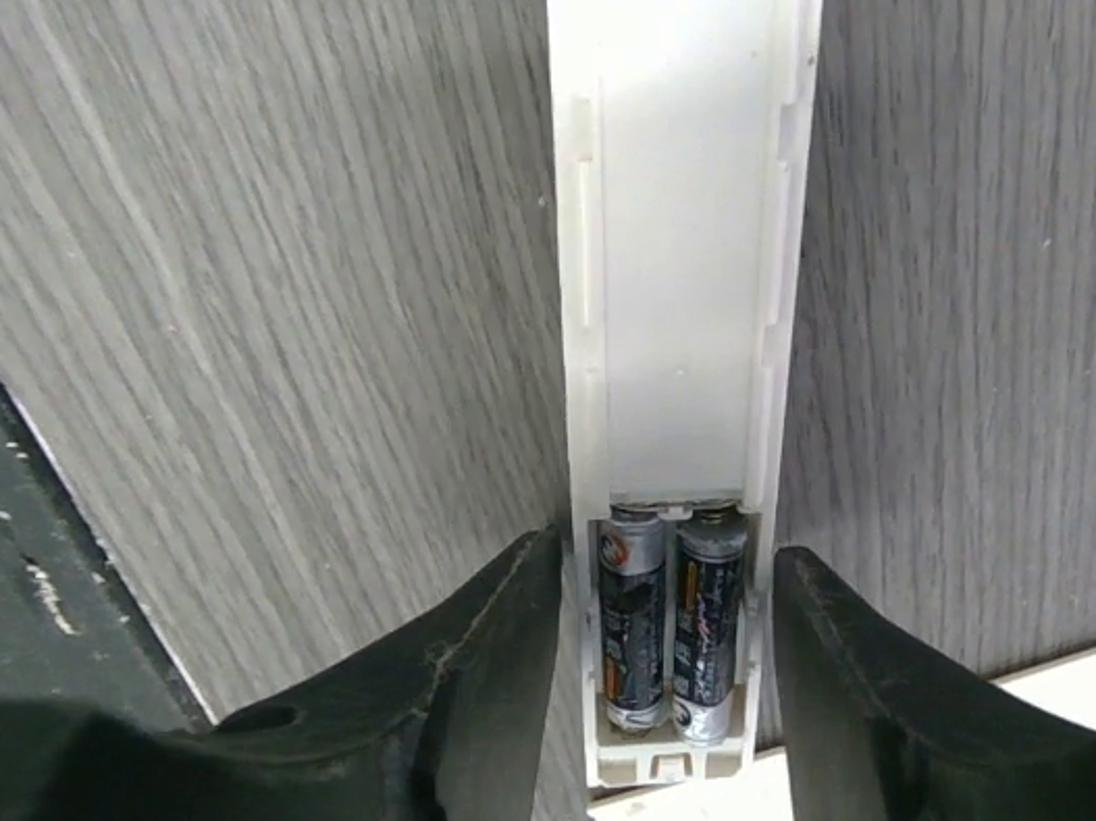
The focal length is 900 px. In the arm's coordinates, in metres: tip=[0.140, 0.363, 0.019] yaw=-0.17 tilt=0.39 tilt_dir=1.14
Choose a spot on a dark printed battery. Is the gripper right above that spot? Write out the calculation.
Dark printed battery: pixel (629, 541)
Going straight down, the gripper lands at: (662, 553)
Offset right in the picture ≈ -0.006 m
Offset up in the picture ≈ 0.015 m
Picture right, in the arm's axes = (cos(yaw), sin(yaw)) = (cos(-0.17), sin(-0.17)) = (0.986, -0.169)
Picture up, in the arm's axes = (-sin(yaw), cos(yaw)) = (0.169, 0.986)
Move = offset right × picture right + offset up × picture up = -0.006 × (0.986, -0.169) + 0.015 × (0.169, 0.986) = (-0.003, 0.016) m
Target = tip + move = (0.140, 0.363) + (-0.003, 0.016) = (0.137, 0.379) m
Length of the move = √((-0.003)² + 0.016²) = 0.016 m
Lined up (within 0.02 m)? 0.016 < 0.02, so yes
